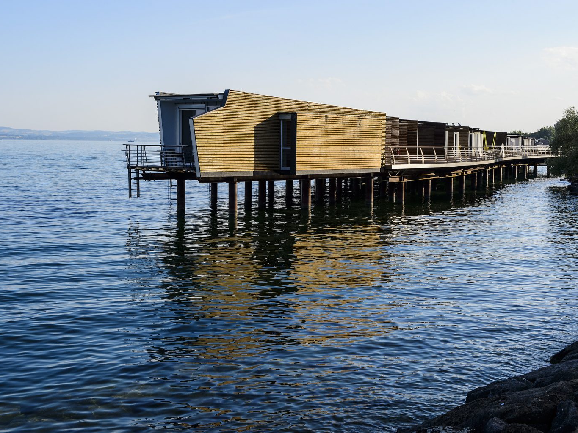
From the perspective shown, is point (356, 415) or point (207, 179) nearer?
point (356, 415)

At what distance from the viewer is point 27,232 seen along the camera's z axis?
98.7 feet

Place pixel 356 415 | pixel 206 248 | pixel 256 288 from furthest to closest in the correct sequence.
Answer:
pixel 206 248, pixel 256 288, pixel 356 415

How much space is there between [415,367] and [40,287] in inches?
470

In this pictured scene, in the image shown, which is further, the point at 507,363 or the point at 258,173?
the point at 258,173

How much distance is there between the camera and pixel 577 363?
35.4 feet

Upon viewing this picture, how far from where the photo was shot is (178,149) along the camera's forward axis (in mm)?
33204

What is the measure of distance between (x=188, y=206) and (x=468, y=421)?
125 feet

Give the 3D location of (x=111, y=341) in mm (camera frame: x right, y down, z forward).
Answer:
(-3945, 2775, 13631)

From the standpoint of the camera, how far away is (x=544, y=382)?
32.9ft

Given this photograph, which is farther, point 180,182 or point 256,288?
point 180,182

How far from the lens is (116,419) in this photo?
985cm

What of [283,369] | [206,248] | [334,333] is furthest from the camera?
[206,248]

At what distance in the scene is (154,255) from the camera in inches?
959

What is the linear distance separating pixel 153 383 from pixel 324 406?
127 inches

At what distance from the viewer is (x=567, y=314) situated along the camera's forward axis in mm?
16049

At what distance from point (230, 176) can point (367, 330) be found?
18279 mm

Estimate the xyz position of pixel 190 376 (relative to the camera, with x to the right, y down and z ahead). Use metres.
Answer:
(-1.88, 3.04, 11.68)

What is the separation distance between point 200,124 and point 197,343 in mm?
17343

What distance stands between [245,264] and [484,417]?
15.0 metres

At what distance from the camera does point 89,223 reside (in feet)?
113

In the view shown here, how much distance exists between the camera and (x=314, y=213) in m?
37.9

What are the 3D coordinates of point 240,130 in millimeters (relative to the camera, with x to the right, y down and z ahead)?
(-2452, -4399, 31228)
